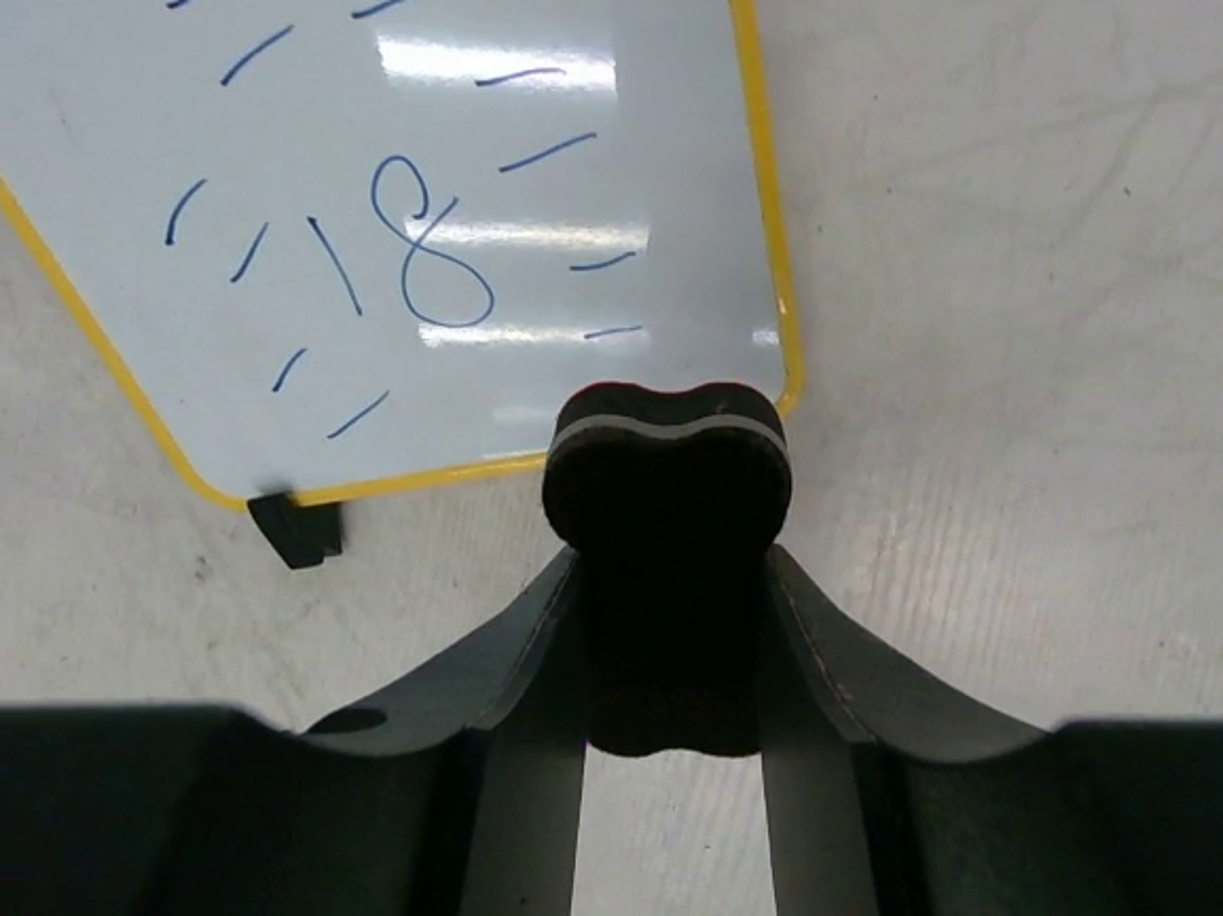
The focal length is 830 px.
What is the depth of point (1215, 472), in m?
0.27
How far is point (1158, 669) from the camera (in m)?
0.27
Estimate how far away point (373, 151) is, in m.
0.22
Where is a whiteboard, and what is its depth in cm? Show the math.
Pixel: (354, 206)
Opposite edges: (20, 229), (781, 229)
Span in pixels = 781 - 20 = 761 px
Real span ≈ 21.3 cm
Distance = focal length · real span / span in pixels = 830 · 21.3 / 761 = 23.2 cm
